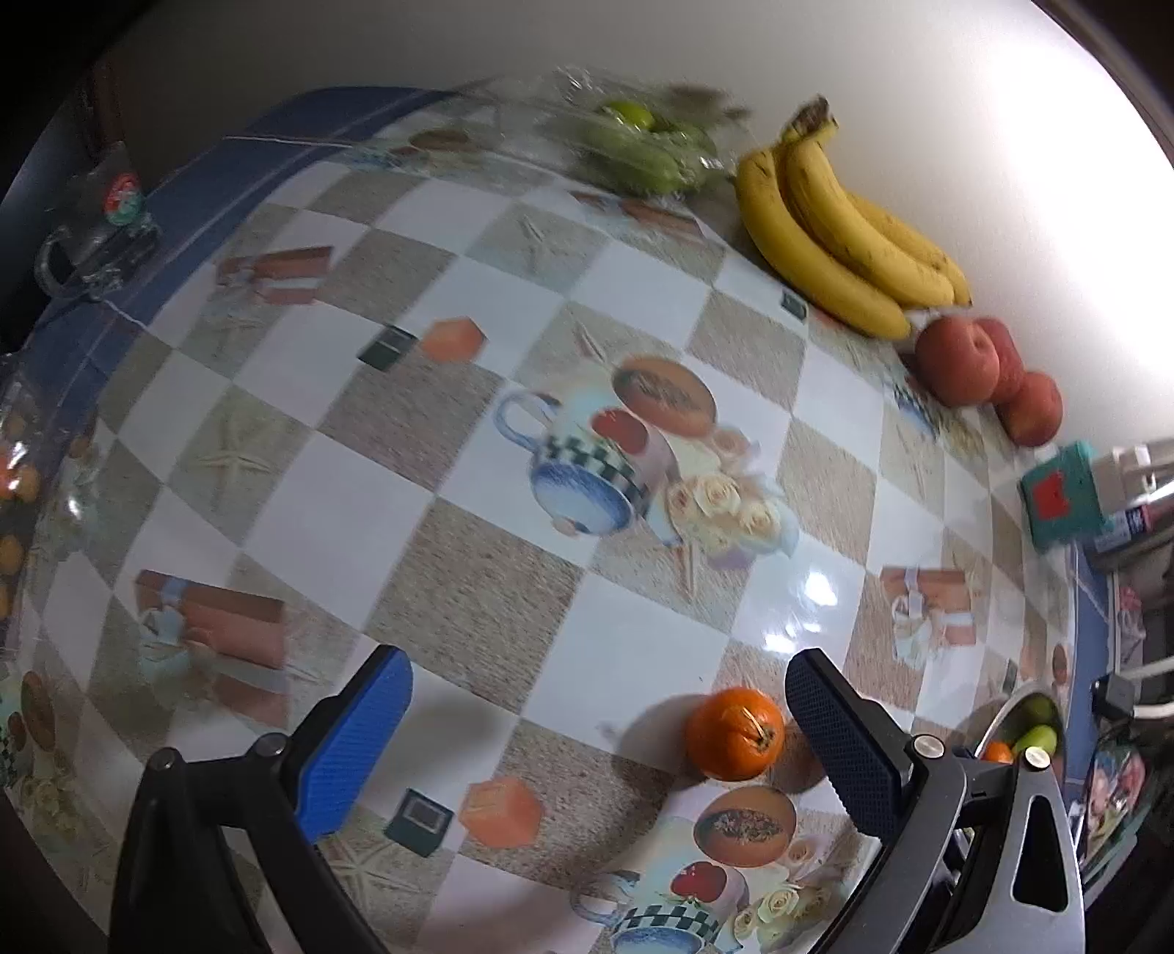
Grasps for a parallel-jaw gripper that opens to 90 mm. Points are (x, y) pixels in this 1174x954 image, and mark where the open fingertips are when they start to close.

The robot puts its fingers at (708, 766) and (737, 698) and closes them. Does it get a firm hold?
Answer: No

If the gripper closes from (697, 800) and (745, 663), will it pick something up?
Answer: Yes

